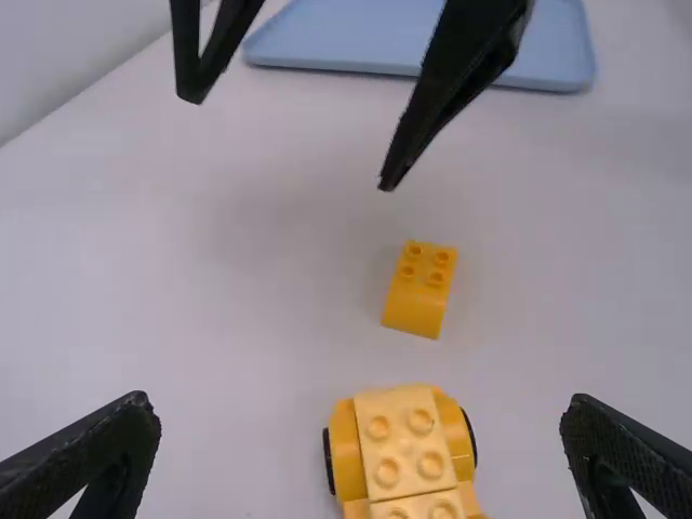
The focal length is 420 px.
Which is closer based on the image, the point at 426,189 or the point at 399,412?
the point at 399,412

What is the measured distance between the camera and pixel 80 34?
0.462 meters

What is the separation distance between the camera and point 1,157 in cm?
37.2

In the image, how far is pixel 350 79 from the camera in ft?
1.460

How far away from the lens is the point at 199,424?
0.205 metres

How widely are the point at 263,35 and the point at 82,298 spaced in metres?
0.395

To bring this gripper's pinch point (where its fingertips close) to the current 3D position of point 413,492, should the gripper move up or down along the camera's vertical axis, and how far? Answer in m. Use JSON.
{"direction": "down", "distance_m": 0.045}

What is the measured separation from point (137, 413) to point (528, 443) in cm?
17.2

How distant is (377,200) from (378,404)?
0.177 meters

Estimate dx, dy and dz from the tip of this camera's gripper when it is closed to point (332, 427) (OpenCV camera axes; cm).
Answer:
(-1.0, 3.2, 7.5)

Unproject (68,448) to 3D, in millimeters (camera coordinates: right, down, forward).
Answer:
(-46, 30, 67)

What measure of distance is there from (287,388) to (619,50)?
0.518 m

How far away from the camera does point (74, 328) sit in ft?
0.807

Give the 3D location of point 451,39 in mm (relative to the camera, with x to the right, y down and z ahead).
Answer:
(30, -70, 131)

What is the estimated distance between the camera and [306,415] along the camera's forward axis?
0.675 feet

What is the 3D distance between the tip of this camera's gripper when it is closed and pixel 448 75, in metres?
0.108

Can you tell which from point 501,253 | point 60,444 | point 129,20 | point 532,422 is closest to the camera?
point 60,444

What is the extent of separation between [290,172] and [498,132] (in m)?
0.184

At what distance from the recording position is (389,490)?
0.146 meters

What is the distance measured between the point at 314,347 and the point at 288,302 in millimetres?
36

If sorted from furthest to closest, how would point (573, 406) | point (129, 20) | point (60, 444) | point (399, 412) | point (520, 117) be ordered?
point (129, 20) > point (520, 117) > point (399, 412) > point (573, 406) > point (60, 444)

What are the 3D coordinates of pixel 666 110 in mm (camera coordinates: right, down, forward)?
(284, -140, 382)

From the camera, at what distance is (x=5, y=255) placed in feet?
0.948

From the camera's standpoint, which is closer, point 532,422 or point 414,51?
point 532,422

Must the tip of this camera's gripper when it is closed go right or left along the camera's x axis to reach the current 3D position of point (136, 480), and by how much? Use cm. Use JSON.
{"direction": "left", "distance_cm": 4.6}

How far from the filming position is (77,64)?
46.3 centimetres

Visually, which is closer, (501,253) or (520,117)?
(501,253)
